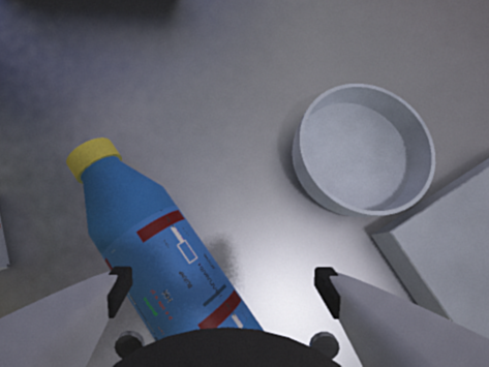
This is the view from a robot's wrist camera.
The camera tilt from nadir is 18°.
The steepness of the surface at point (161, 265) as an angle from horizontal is 2°.
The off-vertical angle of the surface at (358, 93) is 3°.
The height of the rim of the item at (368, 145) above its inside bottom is 20 mm.
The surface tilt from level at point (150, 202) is 33°.
